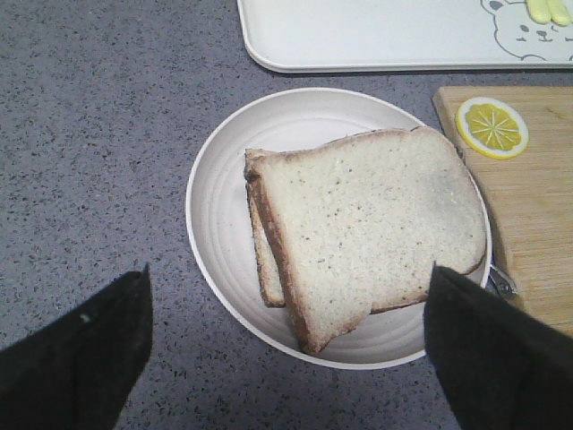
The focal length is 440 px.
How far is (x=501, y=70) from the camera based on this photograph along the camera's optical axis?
0.419 meters

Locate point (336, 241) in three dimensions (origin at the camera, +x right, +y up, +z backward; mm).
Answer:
(28, -26, -250)

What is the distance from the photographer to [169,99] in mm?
339

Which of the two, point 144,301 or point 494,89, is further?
point 494,89

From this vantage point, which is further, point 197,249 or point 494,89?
point 494,89

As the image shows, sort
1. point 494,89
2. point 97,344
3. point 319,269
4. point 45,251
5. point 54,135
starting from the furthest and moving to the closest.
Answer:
point 494,89 → point 54,135 → point 45,251 → point 319,269 → point 97,344

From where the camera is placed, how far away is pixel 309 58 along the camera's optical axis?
15.06 inches

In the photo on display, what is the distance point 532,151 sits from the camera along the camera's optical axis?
13.74 inches

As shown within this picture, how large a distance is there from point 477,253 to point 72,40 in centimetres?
34.0

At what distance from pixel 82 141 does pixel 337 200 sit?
18.4 cm

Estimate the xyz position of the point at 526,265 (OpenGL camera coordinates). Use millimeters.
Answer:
(161, -47, -297)

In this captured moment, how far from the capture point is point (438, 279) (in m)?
0.098

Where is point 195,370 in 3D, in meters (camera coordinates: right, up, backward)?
(-0.051, -0.098, -0.248)

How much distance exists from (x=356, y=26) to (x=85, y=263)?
0.311m

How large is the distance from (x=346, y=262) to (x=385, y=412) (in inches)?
3.53

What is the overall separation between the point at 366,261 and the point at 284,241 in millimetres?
49

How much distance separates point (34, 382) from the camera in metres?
0.065

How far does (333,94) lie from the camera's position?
334 mm

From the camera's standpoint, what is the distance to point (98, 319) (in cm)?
8.0

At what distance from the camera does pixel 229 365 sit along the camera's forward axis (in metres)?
0.252

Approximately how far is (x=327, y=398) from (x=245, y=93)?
0.230 meters

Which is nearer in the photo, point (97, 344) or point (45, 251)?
point (97, 344)

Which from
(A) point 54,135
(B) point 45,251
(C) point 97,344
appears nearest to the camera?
(C) point 97,344
